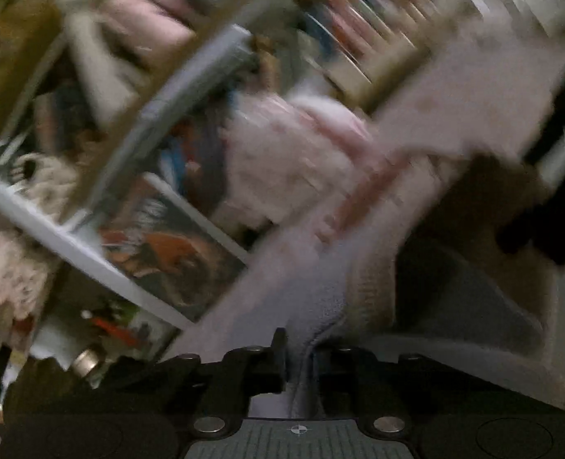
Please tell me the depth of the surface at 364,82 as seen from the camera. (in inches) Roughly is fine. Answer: 20 inches
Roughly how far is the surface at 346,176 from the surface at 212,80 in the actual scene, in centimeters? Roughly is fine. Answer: 27 centimeters
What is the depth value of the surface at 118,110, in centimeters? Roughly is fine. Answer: 40 centimeters
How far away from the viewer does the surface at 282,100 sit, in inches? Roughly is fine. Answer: 17 inches
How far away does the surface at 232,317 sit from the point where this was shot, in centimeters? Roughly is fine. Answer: 44 centimeters
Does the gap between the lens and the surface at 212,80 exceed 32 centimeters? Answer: Yes
